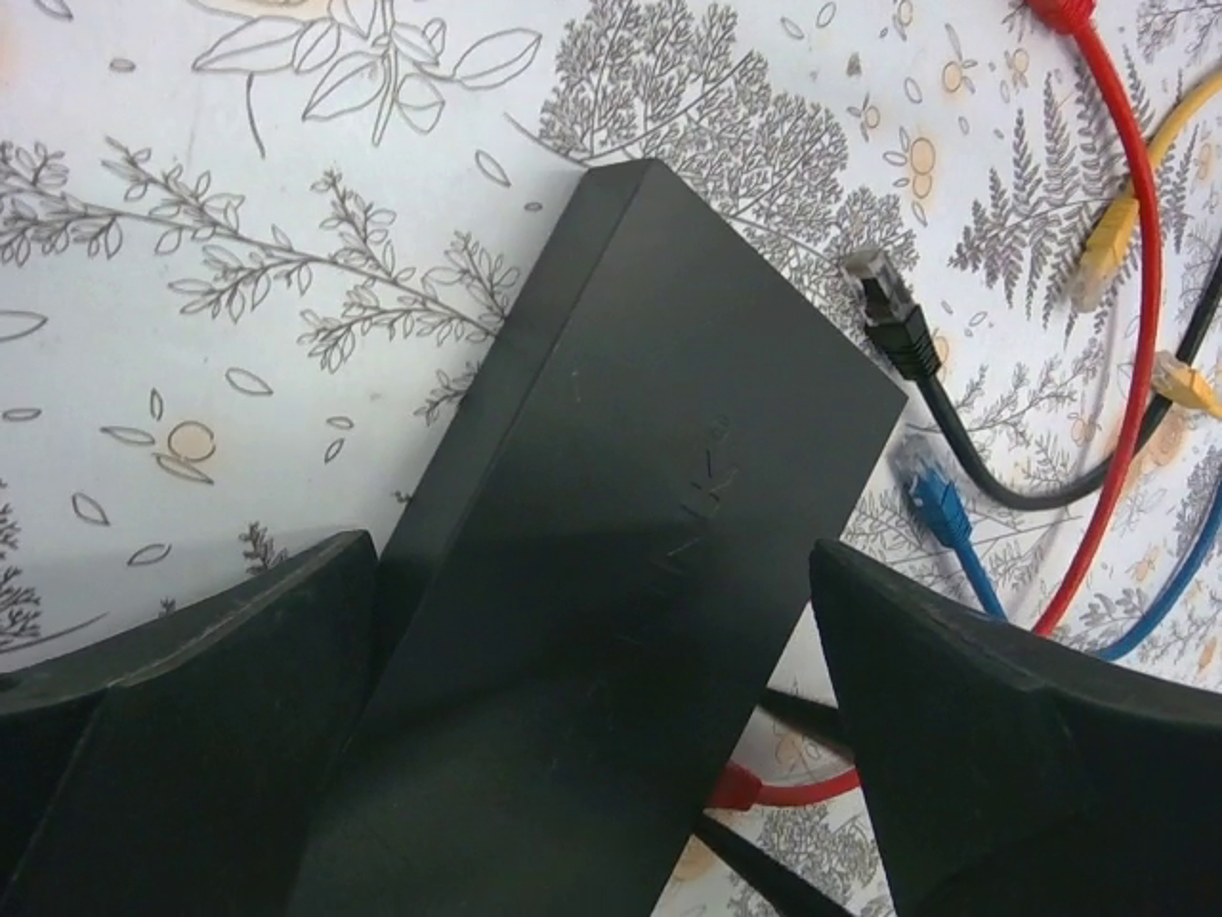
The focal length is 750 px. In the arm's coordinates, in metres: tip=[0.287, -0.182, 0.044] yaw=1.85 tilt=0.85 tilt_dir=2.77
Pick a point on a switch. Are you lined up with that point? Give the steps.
Switch: pixel (631, 575)
Spot straight below the gripper: (589, 555)
Gap right in the image ≈ 0.010 m
Gap up in the image ≈ -0.006 m
Image right, in the arm's axes = (cos(yaw), sin(yaw)) = (cos(1.85), sin(1.85)) = (-0.276, 0.961)
Image up, in the arm's axes = (-sin(yaw), cos(yaw)) = (-0.961, -0.276)
Move = gap right · image right + gap up · image up = 0.010 · (-0.276, 0.961) + (-0.006) · (-0.961, -0.276) = (0.003, 0.011) m
Goal = tip + move = (0.287, -0.182) + (0.003, 0.011) = (0.290, -0.171) m
Length of the move = √(0.003² + 0.011²) = 0.011 m
Lined up (within 0.02 m)? 0.011 < 0.02, so yes
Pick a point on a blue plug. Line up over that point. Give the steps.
Blue plug: pixel (936, 505)
Spot straight below the gripper: (589, 555)
Gap right in the image ≈ 0.141 m
Gap up in the image ≈ -0.016 m (measured in the arm's xy plane; from this camera angle, the point appears above the landing spot)
Image right, in the arm's axes = (cos(yaw), sin(yaw)) = (cos(1.85), sin(1.85)) = (-0.276, 0.961)
Image up, in the arm's axes = (-sin(yaw), cos(yaw)) = (-0.961, -0.276)
Move = gap right · image right + gap up · image up = 0.141 · (-0.276, 0.961) + (-0.016) · (-0.961, -0.276) = (-0.024, 0.140) m
Goal = tip + move = (0.287, -0.182) + (-0.024, 0.140) = (0.263, -0.042) m
Length of the move = √((-0.024)² + 0.140²) = 0.142 m
Already lined up (within 0.02 m)? 0.142 ≥ 0.02, so no
